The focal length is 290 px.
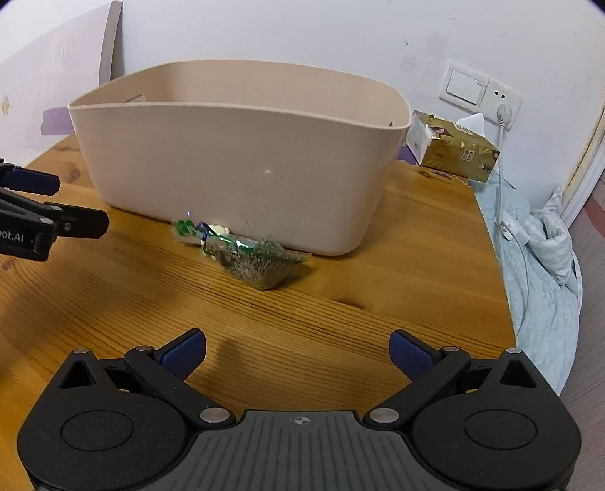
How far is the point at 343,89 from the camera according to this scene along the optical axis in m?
0.298

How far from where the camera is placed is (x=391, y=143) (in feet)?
0.514

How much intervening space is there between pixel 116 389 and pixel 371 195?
17.7cm

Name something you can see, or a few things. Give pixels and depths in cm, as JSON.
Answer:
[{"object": "bin", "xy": [242, 168], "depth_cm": 17.2}, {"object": "bag", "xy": [258, 258], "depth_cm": 18.3}, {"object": "gold tissue box", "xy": [454, 149], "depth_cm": 37.0}, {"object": "wall socket", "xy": [500, 99], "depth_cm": 42.4}]

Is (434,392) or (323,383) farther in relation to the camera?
(323,383)

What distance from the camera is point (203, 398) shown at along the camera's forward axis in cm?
6.1

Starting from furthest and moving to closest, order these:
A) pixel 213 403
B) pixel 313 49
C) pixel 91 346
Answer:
pixel 313 49 → pixel 91 346 → pixel 213 403

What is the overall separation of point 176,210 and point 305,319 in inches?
5.27

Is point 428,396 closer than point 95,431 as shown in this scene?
No

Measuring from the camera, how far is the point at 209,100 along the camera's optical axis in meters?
0.334

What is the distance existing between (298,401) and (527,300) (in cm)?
35.4

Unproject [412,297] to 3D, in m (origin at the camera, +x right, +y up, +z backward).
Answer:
(0.089, -0.041, -0.218)

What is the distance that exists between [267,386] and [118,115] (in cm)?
20.6

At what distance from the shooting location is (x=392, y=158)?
171 millimetres

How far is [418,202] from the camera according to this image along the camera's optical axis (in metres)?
0.325

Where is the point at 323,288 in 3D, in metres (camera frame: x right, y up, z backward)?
(0.016, -0.032, -0.214)

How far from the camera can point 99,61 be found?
477 mm

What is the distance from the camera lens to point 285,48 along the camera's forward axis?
1.609 feet
